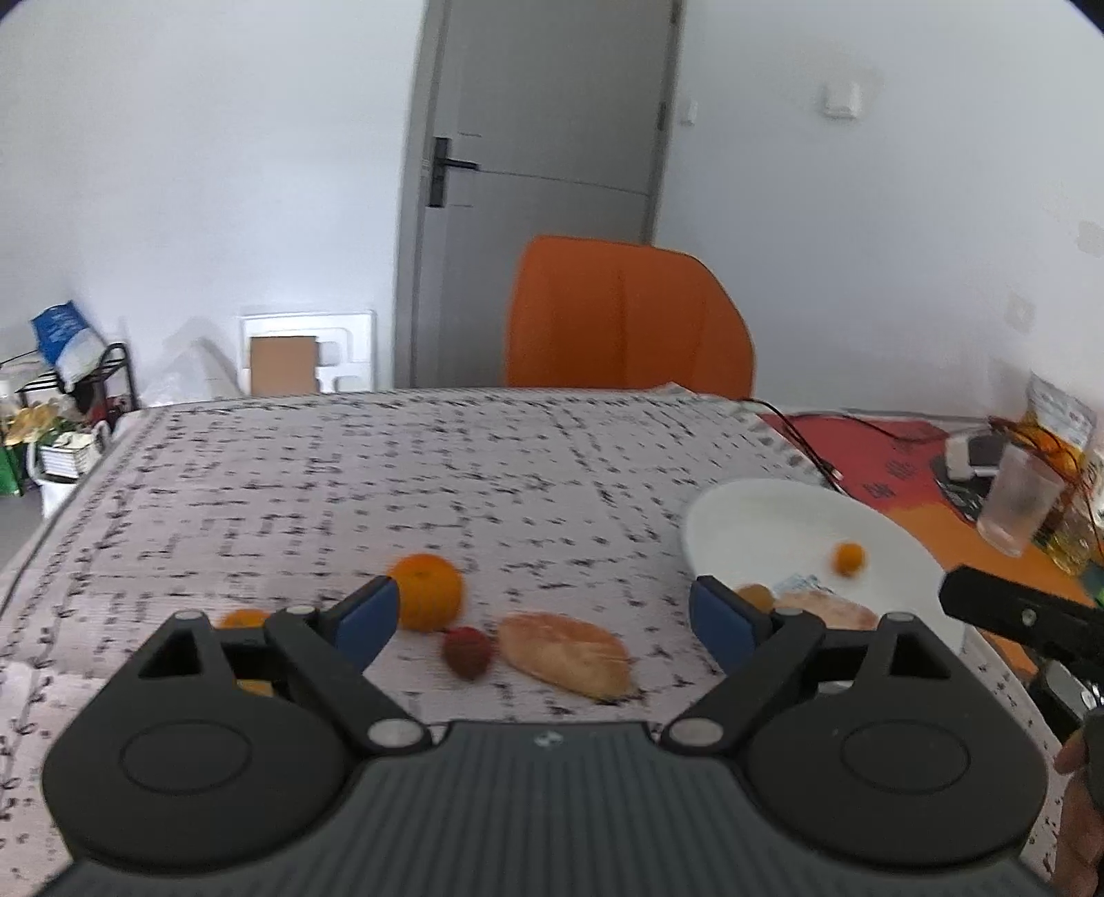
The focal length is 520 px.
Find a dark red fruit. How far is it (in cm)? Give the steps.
Position in the image: (466, 649)
Edge pixels: (447, 631), (487, 670)
Apparent span = sqrt((487 - 447)**2 + (670 - 631)**2) = 56 px
Physical span ~ 2.6 cm
Depth = focal length * physical span / apparent span = 520 * 2.6 / 56 = 24.1 cm
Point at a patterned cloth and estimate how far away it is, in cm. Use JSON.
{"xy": [557, 499], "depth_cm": 36.8}
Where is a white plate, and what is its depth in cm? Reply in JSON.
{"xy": [745, 530], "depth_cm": 33.6}
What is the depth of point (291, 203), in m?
1.318
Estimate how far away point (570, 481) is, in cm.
39.1
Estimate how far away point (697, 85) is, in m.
1.305
